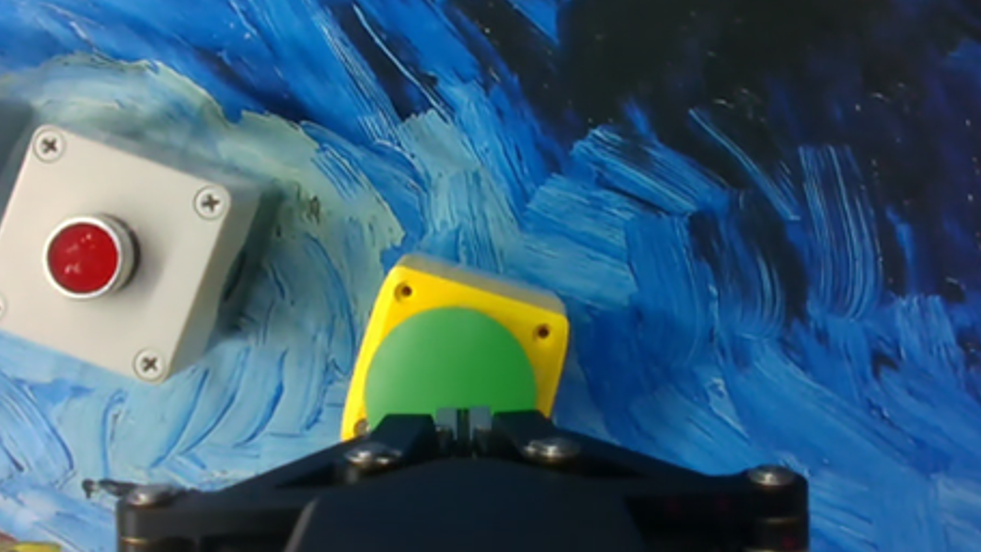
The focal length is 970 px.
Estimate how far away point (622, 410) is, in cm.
41.9
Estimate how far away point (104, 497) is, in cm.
42.2
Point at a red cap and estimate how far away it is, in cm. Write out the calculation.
Location: (87, 257)
Edges: (46, 257), (119, 257)
Size in pixels = 119 - 46 = 73 px
True size ~ 2.4 cm
Depth = focal length * true size / size in pixels = 970 * 2.4 / 73 = 31.9 cm
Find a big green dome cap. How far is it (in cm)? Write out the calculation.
Location: (440, 361)
Edges: (372, 369), (527, 356)
Size in pixels = sqrt((527 - 372)**2 + (369 - 356)**2) = 156 px
True size ~ 5.4 cm
Depth = focal length * true size / size in pixels = 970 * 5.4 / 156 = 33.6 cm
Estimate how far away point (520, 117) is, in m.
0.42
